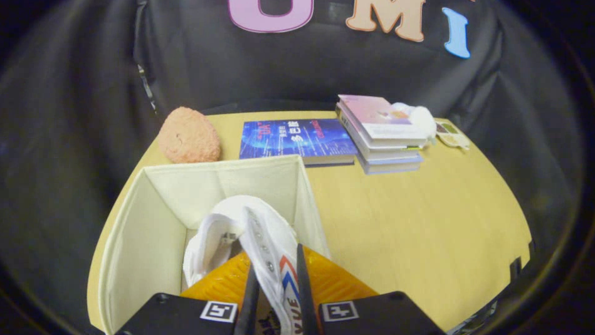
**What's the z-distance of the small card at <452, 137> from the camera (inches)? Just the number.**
23.1

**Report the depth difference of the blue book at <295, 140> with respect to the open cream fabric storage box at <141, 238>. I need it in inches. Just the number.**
11.9

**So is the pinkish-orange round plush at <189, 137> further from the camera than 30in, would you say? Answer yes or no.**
No.

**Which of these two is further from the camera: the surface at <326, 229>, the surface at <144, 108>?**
surface at <144, 108>

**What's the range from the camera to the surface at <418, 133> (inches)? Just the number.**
16.9

